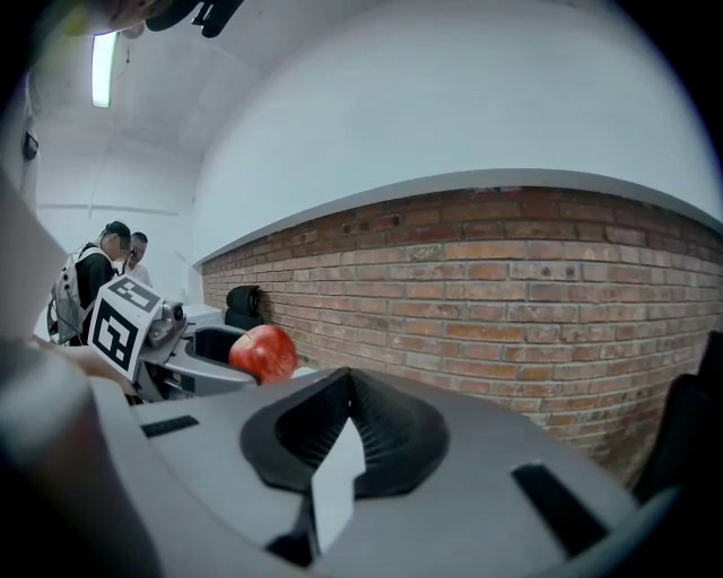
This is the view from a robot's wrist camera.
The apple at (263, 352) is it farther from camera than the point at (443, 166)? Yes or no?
no
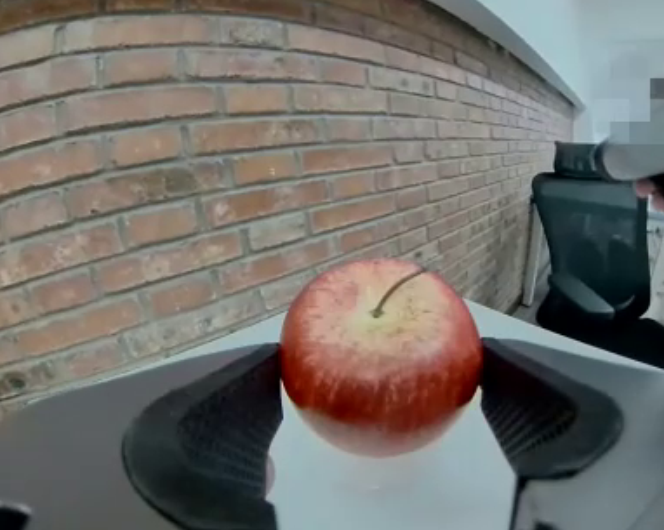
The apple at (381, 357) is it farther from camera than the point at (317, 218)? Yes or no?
no
